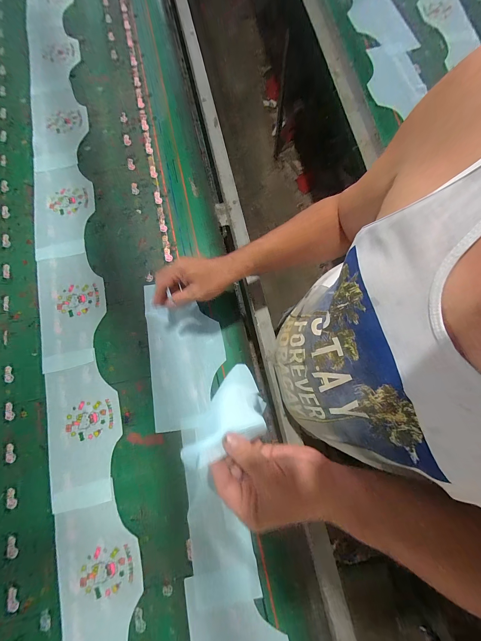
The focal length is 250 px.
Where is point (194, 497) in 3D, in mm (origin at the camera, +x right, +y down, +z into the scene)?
(-82, 316, 445)

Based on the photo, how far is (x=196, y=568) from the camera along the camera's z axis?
0.433 meters

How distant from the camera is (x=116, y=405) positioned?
0.493 m

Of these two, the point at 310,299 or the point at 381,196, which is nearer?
the point at 381,196

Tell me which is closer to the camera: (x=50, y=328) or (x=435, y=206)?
(x=435, y=206)

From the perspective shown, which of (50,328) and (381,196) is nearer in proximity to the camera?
(381,196)

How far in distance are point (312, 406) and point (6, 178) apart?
2.811 feet

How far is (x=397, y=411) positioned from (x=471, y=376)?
0.076 m

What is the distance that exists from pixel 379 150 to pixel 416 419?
794 millimetres

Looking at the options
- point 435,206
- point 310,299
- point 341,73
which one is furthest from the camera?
point 341,73

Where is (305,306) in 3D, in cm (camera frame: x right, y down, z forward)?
(10.5, -2.2, 40.1)

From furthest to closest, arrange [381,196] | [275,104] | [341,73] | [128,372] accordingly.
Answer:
[275,104] → [341,73] → [128,372] → [381,196]

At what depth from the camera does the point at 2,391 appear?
0.501 metres

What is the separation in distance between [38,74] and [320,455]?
1.128 metres

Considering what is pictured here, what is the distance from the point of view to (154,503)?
17.55 inches

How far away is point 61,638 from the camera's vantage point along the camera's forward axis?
410 millimetres

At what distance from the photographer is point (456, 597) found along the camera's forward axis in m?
0.249

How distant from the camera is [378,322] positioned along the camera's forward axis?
10.10 inches

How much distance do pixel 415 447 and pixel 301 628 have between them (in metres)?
0.688

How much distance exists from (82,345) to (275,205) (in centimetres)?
161.3

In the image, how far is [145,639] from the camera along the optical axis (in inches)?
16.17

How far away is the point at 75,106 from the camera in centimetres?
67.7

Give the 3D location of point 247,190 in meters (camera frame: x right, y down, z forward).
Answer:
(0.047, -0.855, 1.642)
